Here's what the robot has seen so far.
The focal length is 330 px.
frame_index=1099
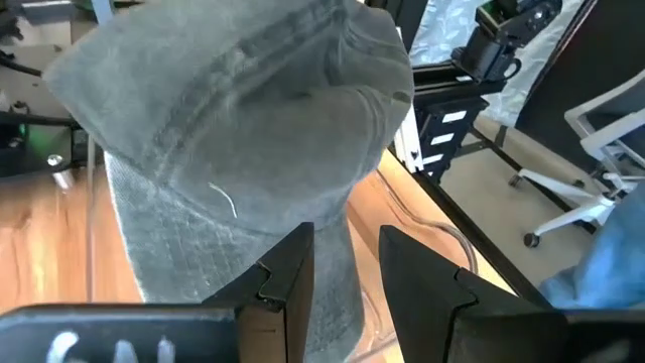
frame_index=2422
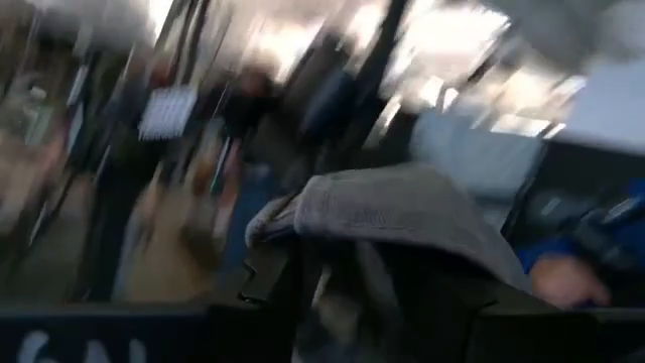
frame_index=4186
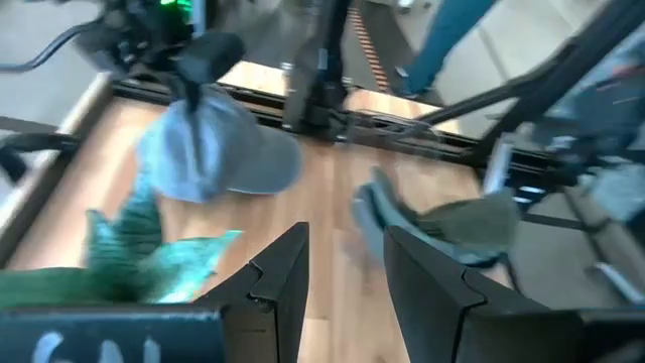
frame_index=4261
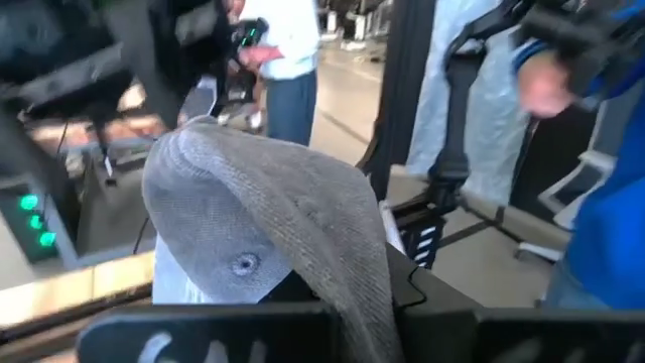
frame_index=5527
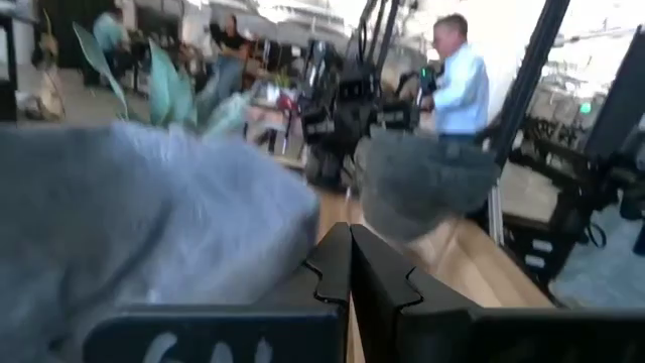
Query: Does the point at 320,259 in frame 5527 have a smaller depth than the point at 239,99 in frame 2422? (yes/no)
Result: yes
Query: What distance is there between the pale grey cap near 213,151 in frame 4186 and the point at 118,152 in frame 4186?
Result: approx. 0.7 feet
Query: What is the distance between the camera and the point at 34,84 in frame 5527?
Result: approx. 10.3 feet
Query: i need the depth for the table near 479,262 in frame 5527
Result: approx. 1.7 feet
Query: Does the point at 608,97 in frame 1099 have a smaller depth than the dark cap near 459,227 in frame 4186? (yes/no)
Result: no
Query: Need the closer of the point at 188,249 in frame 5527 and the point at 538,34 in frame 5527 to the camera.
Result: the point at 188,249 in frame 5527
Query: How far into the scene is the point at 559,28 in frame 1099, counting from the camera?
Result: approx. 5.4 feet
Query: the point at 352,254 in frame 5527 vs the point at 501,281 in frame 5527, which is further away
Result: the point at 501,281 in frame 5527
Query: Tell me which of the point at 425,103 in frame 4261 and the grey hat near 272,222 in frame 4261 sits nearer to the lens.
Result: the grey hat near 272,222 in frame 4261
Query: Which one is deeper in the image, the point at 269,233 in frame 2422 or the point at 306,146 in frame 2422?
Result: the point at 306,146 in frame 2422
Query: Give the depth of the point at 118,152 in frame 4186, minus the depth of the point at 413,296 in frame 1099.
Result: 1.4 feet
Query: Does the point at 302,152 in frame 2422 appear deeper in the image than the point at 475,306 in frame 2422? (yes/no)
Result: yes
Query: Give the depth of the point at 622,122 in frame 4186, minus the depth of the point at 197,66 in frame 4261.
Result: 1.4 feet
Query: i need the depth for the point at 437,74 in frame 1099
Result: approx. 1.7 feet
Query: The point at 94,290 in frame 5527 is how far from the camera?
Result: approx. 0.6 feet
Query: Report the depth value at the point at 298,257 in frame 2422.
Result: approx. 0.3 feet
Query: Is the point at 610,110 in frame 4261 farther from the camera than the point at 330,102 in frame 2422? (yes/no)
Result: yes
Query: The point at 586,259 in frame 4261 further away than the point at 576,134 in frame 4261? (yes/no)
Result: no
